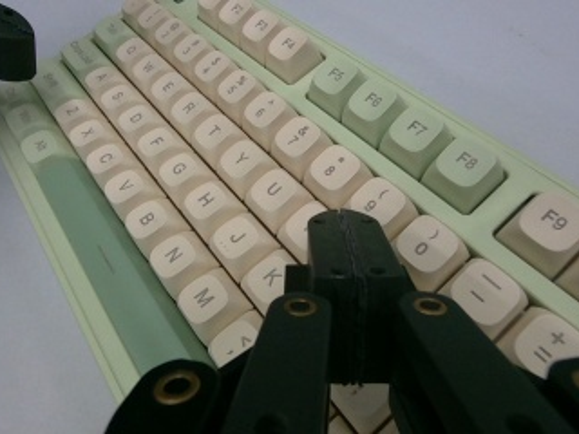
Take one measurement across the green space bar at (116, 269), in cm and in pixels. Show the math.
Physical size ≈ 1.8 cm
Edge pixels: (92, 285), (140, 254)
Size in the image = sqrt((140 - 92)^2 + (285 - 254)^2) = 57 px
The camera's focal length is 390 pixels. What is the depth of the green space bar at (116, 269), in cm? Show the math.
Depth = focal length * physical size / size in the image = 390 * 1.8 / 57 = 12.3 cm
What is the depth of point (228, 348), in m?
0.106
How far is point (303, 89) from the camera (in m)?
0.156
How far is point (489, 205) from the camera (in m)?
0.117
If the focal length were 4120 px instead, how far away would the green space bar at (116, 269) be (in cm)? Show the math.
Depth = focal length * physical size / size in the image = 4120 * 1.8 / 57 = 130.1 cm
